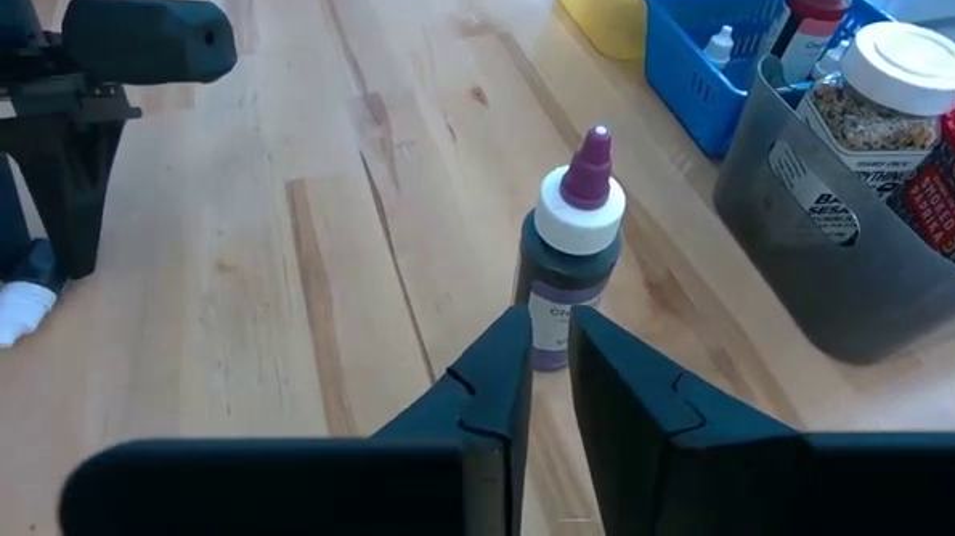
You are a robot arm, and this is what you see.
Query: Camera-to-purple-capped bottle at pixel 570,247 range? (Unit: inches)
Result: The z-distance from the camera to the purple-capped bottle at pixel 570,247 is 6.4 inches.
Query: Sideways distance, fingertips to the purple-capped bottle at pixel 570,247? (Unit: inches)
Result: The side-to-side move that centers the gripper on the purple-capped bottle at pixel 570,247 is 0.3 inches right.
